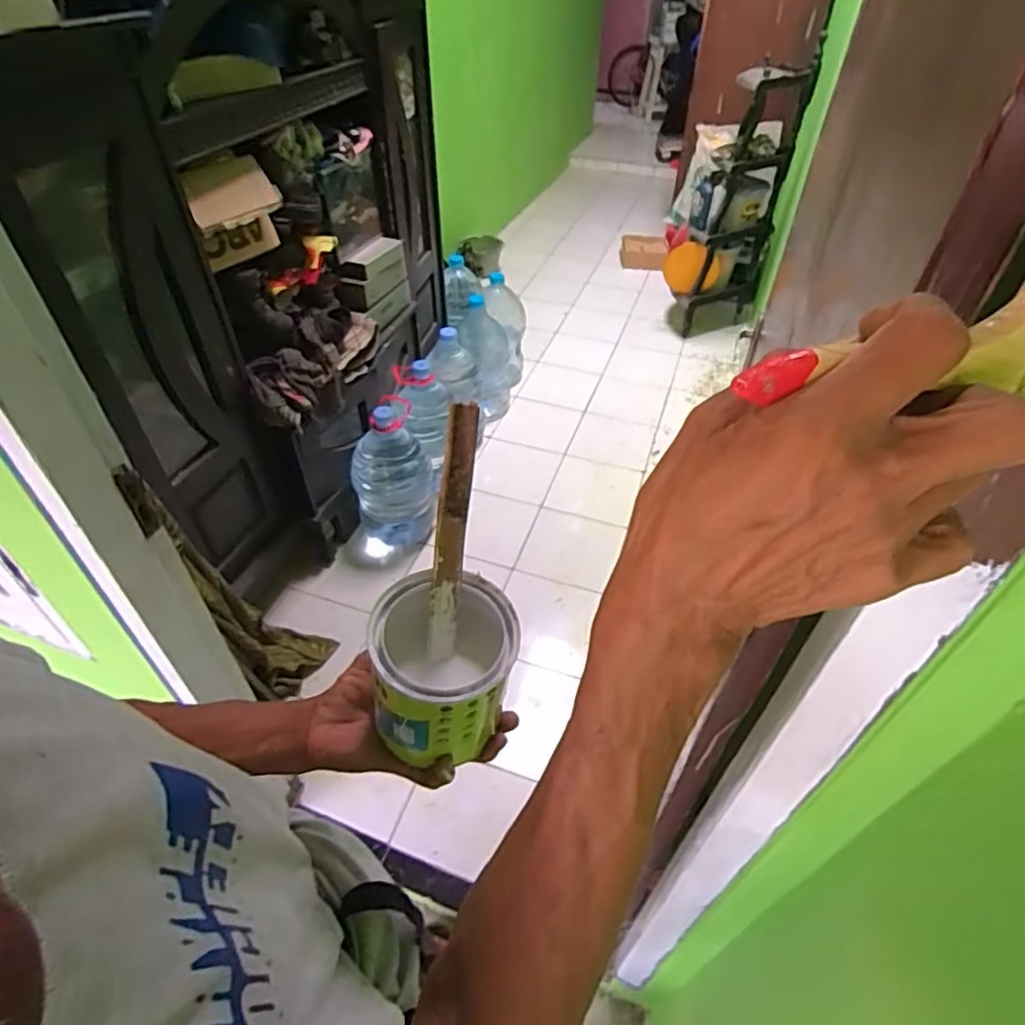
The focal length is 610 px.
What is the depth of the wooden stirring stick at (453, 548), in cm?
44.5
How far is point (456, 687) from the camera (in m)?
0.410
